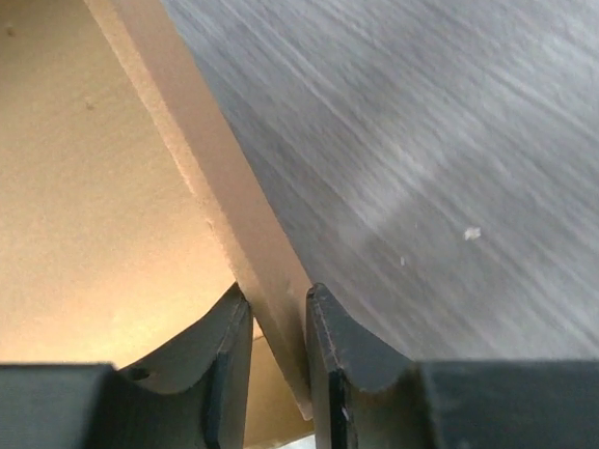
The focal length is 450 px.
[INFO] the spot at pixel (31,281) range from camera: 20.0 centimetres
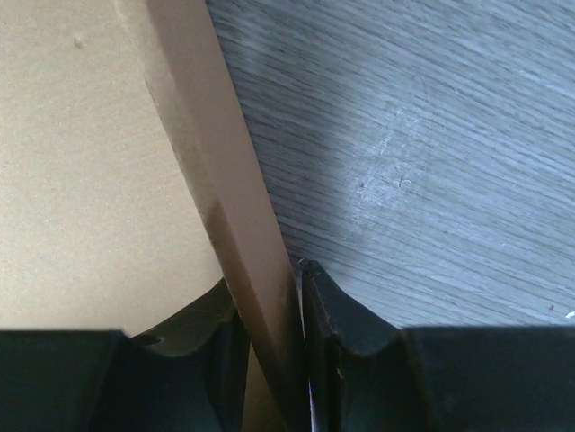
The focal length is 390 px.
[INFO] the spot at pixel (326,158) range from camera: 13.4 centimetres
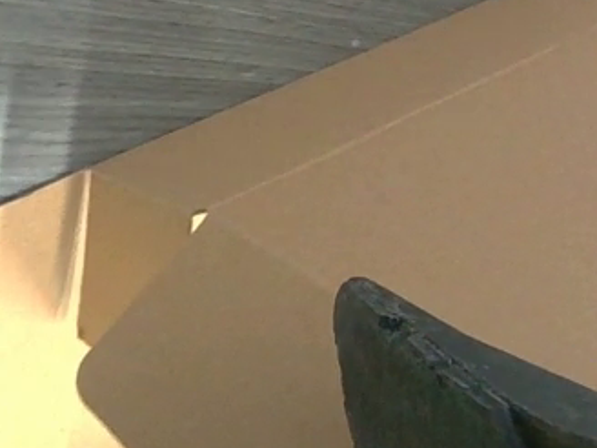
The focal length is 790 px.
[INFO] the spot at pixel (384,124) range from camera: 26.2 centimetres
